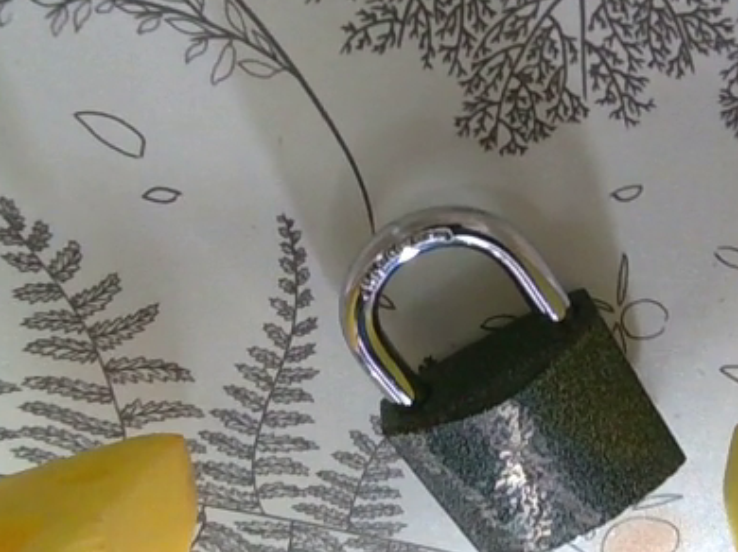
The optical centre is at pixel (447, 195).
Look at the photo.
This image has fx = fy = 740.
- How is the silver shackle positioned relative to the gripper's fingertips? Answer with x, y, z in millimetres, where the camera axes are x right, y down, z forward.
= (-3, -30, -1)
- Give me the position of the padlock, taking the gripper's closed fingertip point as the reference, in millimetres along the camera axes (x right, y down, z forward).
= (9, -4, -1)
